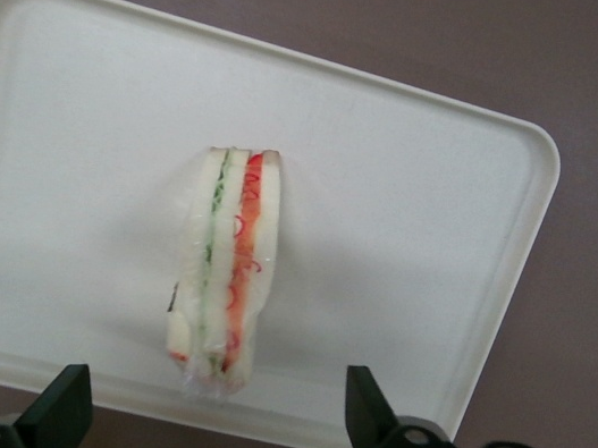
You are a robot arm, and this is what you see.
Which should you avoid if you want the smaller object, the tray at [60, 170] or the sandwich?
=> The tray.
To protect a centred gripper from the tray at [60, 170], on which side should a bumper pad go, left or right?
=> Left.
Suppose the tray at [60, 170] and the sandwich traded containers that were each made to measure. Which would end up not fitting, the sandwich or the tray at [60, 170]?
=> The tray.
